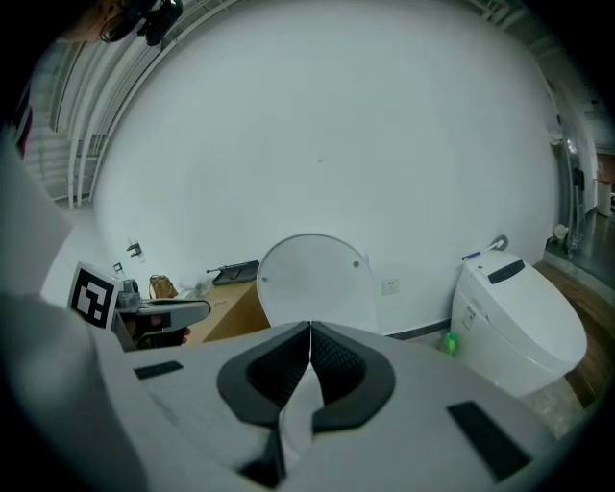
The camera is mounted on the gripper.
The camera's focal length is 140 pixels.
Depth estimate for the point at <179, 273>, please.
It's roughly 832 millimetres from the lens.
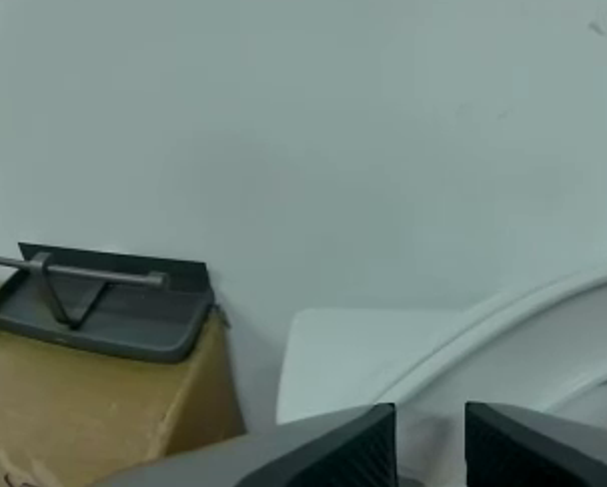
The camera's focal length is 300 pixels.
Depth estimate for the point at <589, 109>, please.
It's roughly 229 millimetres from the lens.
